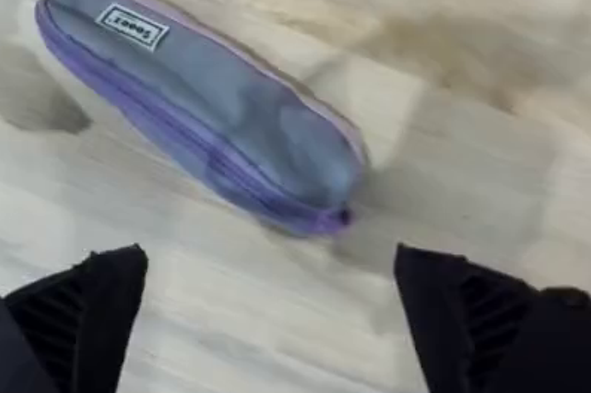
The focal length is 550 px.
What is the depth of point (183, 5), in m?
0.37
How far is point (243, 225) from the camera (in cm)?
40.6
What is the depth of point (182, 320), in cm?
43.5
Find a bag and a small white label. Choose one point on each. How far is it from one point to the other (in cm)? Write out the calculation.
Bag: pixel (255, 139), depth: about 30.0 cm
Small white label: pixel (119, 20), depth: about 31.2 cm
Offset across the image: about 10.5 cm
Depth offset = 31.2 - 30.0 = 1.2 cm
Total distance = sqrt(offset across the image^2 + depth offset^2) = sqrt(10.5^2 + 1.2^2) = 10.6 cm
